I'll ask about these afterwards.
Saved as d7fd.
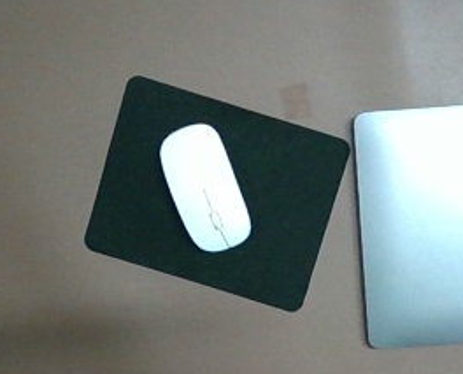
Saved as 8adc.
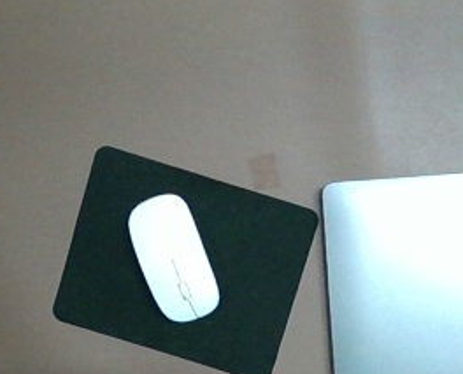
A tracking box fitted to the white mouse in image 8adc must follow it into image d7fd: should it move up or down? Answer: Up.
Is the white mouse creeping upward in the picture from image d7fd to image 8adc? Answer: No.
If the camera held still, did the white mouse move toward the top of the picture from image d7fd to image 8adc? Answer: No.
